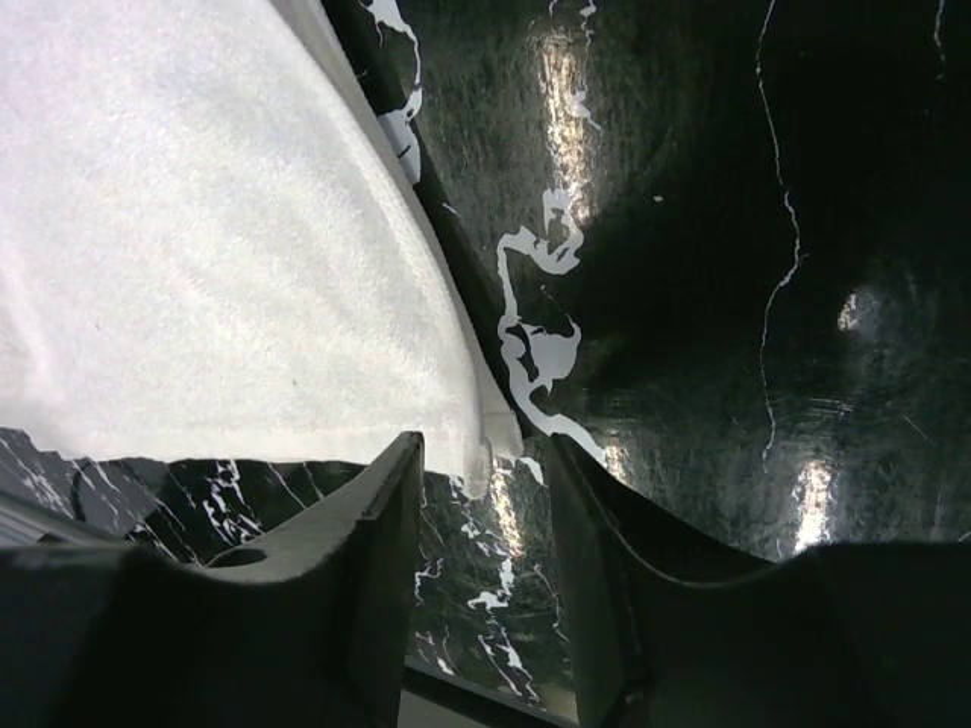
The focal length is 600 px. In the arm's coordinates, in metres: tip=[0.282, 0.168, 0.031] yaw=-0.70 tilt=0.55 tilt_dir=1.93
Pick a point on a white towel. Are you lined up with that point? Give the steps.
White towel: at (228, 287)
Spot straight below the gripper: (522, 399)
Error right in the image ≈ -0.101 m
Error up in the image ≈ 0.016 m
Image right, in the arm's axes = (cos(yaw), sin(yaw)) = (cos(-0.70), sin(-0.70)) = (0.765, -0.644)
Image up, in the arm's axes = (-sin(yaw), cos(yaw)) = (0.644, 0.765)
Move = error right × image right + error up × image up = -0.101 × (0.765, -0.644) + 0.016 × (0.644, 0.765) = (-0.067, 0.077) m
New position = tip + move = (0.282, 0.168) + (-0.067, 0.077) = (0.215, 0.245) m
Distance to move = √((-0.067)² + 0.077²) = 0.102 m
Lined up (within 0.02 m)? 0.102 ≥ 0.02, so no
